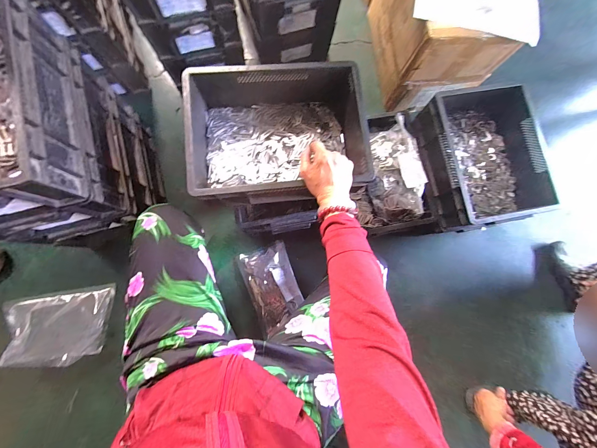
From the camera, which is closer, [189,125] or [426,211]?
[189,125]

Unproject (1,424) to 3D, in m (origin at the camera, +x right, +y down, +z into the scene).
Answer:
(-0.802, 0.541, 0.687)

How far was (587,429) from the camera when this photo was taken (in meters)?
0.53

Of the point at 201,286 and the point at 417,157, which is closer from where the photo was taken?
the point at 201,286

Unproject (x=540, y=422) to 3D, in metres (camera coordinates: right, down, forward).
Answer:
(0.597, 0.490, 0.627)

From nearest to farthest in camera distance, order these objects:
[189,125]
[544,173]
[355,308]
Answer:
[355,308]
[189,125]
[544,173]

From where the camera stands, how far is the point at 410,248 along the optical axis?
802mm

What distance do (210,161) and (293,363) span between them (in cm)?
43.7

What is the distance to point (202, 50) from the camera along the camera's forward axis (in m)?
0.74

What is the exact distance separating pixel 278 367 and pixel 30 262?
2.552 ft

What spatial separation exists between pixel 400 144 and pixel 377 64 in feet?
1.23

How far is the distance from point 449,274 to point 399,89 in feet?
2.00

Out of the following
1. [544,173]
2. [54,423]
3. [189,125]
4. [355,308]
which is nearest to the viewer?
[355,308]

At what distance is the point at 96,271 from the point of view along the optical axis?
777mm

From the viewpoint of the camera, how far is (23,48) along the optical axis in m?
0.38

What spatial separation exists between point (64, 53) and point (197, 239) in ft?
1.40

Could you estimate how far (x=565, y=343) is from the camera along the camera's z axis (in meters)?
0.81

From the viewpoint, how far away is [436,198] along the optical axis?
0.69m

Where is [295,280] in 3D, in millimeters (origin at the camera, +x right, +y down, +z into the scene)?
(-10, 167, 746)

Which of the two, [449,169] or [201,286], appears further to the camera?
[449,169]

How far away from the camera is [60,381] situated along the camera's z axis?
2.297 feet

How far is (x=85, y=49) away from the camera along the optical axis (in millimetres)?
647

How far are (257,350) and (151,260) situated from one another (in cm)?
27.5
